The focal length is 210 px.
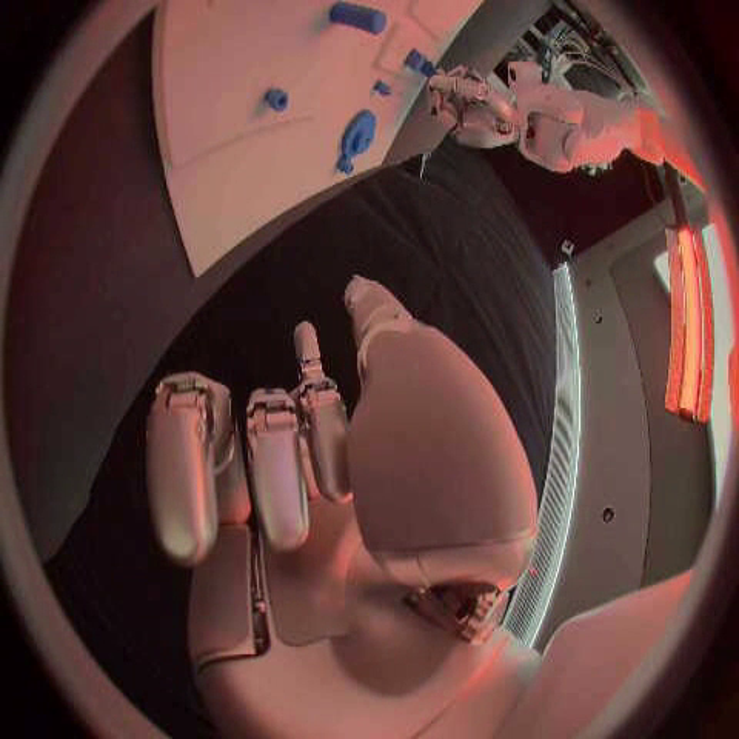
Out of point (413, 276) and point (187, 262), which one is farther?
point (413, 276)

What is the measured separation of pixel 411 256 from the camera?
0.995m

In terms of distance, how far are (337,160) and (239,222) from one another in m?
0.167

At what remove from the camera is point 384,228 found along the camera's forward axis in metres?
0.954

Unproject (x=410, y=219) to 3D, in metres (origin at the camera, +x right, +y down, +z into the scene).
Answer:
(0.264, -0.675, 1.044)

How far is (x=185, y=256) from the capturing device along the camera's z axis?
14.5 centimetres

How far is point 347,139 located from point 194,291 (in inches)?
9.65

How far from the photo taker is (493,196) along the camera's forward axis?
5.191 feet

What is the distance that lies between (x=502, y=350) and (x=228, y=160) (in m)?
1.471

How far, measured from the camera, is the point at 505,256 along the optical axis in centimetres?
141.7

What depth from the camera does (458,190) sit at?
1.333 m

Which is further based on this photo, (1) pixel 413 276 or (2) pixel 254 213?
(1) pixel 413 276

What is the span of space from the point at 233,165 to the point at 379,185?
1143mm

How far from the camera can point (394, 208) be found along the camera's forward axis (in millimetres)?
1015

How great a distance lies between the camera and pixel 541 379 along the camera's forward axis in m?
1.362

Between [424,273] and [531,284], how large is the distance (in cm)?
144.4

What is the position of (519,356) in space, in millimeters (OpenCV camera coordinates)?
(1131, -72, 1259)

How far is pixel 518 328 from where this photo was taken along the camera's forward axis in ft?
4.272

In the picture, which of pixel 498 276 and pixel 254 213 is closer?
pixel 254 213

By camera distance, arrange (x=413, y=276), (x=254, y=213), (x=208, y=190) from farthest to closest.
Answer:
1. (x=413, y=276)
2. (x=254, y=213)
3. (x=208, y=190)

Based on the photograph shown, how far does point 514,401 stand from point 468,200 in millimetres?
1292

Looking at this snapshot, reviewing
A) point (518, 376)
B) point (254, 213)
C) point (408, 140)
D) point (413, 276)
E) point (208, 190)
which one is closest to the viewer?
point (208, 190)

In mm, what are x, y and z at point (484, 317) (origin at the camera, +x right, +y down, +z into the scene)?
(746, -252, 1147)
